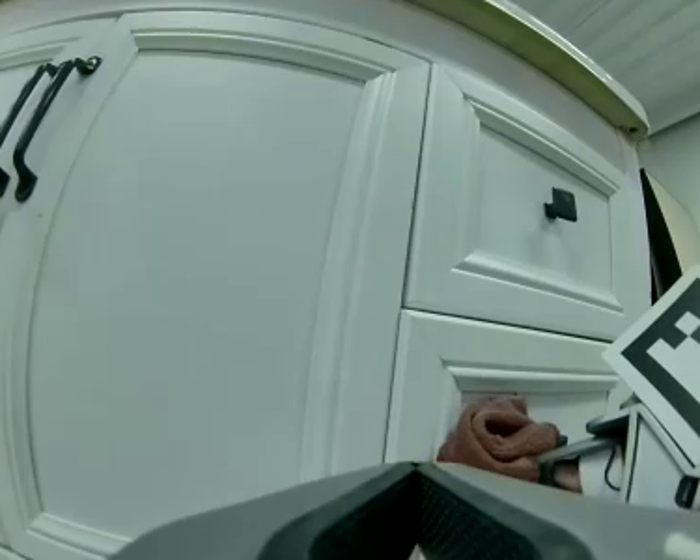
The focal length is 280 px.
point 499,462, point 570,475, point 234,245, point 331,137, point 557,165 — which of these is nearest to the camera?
point 570,475

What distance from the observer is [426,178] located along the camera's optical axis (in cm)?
19.8

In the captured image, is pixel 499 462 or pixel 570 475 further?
pixel 499 462

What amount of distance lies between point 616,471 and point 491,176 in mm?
228

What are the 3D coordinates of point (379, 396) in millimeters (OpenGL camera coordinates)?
(17, -71, -162)

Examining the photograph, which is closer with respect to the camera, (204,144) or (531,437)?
(531,437)

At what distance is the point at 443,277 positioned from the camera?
7.31 inches

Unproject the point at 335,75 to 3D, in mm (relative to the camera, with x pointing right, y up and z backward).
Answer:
(-17, 164, -209)

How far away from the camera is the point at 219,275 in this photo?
6.57 inches

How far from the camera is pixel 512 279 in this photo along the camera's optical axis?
7.75 inches

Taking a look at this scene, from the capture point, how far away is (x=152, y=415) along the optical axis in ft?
0.48

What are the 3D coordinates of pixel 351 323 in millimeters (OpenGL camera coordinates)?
(1, -26, -168)

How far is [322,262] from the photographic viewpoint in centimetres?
17.7

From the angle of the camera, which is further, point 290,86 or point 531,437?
point 290,86

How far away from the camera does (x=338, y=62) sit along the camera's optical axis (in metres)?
0.21

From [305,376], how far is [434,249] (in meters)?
0.12

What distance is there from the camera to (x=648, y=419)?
0.190 feet

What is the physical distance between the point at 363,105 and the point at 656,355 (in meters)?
0.24

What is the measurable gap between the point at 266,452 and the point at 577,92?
50.9 cm

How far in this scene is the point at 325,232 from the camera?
7.14 inches

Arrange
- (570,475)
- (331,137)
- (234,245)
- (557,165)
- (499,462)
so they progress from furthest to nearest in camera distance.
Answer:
(557,165) > (331,137) > (234,245) > (499,462) > (570,475)

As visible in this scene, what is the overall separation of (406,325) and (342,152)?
12.7 cm

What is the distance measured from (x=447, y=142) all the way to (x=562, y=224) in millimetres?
141
